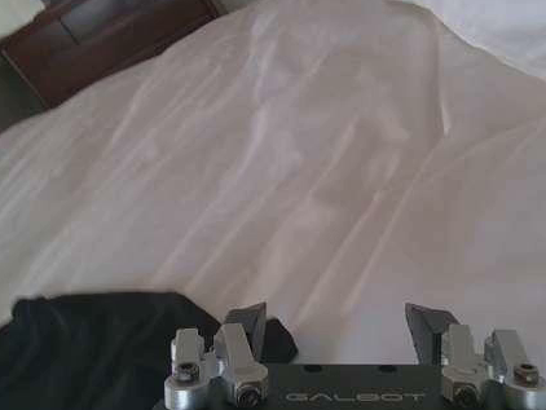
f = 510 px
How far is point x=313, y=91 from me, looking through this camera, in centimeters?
56.7

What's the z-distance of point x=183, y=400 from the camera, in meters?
0.123

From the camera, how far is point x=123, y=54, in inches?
113.5

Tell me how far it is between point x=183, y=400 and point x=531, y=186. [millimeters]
244

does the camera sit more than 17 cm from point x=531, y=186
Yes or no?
Yes.

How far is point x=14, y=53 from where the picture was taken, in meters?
2.856

